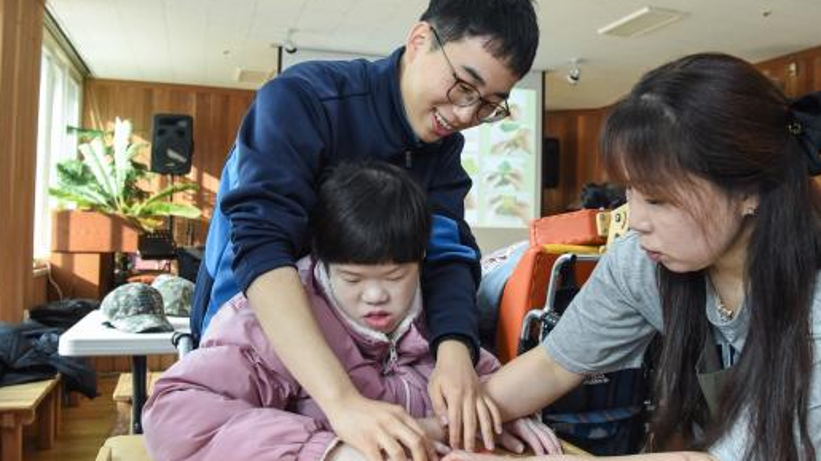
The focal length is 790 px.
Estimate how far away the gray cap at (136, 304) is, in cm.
243.2
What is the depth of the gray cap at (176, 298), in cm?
282.0
